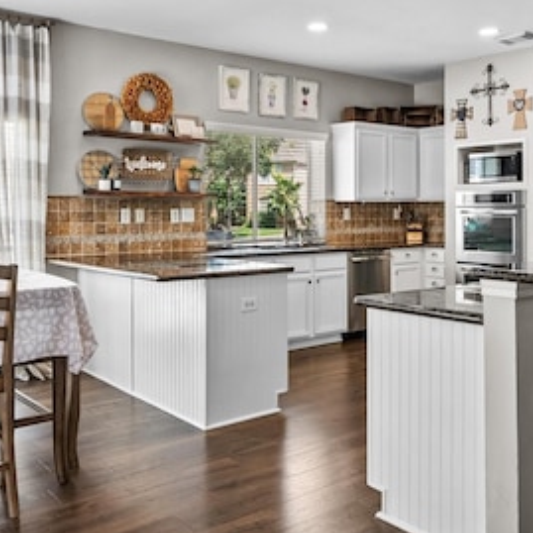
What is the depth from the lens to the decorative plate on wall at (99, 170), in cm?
525.4
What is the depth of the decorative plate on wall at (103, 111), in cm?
519.9
